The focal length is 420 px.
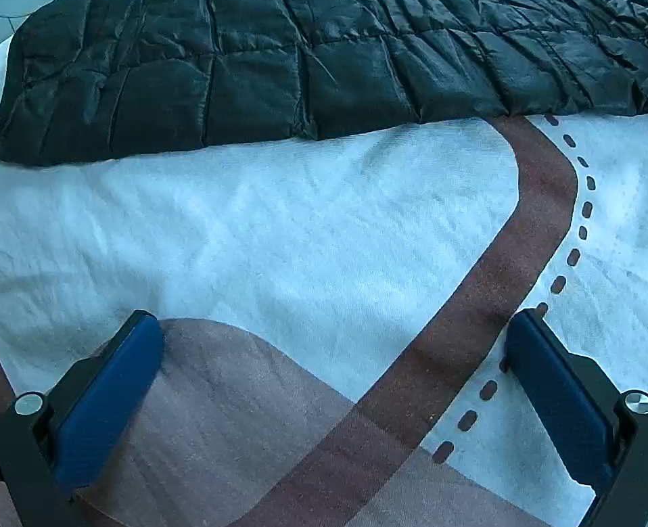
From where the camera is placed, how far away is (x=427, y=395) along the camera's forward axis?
9.7 centimetres

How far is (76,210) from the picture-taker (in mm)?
124

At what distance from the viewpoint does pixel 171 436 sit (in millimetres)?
92

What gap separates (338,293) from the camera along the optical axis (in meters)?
0.110

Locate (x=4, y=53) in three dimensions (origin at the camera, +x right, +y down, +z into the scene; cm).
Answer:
(-20.1, -11.9, 17.6)

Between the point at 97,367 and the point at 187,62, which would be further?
the point at 187,62

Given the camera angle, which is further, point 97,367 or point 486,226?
point 486,226

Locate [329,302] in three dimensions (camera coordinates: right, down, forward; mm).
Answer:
(1, 10, 109)

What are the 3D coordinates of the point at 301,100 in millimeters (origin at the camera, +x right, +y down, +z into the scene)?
(-8, -56, 135)

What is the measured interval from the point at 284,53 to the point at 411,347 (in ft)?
0.384

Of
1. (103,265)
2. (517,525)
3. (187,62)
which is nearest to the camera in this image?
(517,525)

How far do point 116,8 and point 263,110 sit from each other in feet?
0.392

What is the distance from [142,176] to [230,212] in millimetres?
37

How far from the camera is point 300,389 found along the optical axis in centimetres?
9.8

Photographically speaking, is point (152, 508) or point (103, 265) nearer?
point (152, 508)

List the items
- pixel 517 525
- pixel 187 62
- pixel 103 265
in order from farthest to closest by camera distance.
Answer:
pixel 187 62, pixel 103 265, pixel 517 525

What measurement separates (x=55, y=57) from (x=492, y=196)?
19.8cm

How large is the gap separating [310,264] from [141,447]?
0.221 feet

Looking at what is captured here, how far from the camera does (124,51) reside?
5.90 inches

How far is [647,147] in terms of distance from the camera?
0.133 meters

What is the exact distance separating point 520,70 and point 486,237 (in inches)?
2.86

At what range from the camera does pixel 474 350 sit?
4.00 inches

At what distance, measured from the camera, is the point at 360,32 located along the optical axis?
0.149 metres
